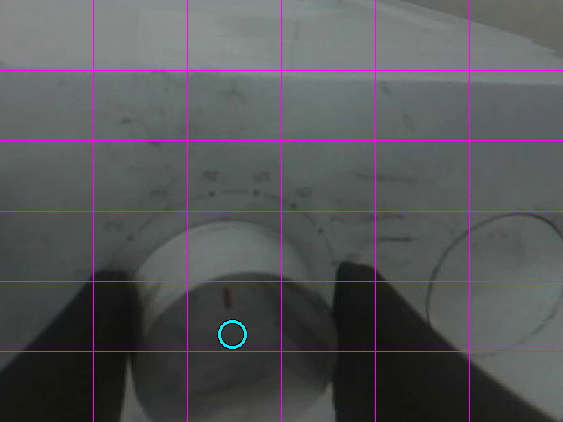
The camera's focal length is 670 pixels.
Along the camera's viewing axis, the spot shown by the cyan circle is 11cm out.
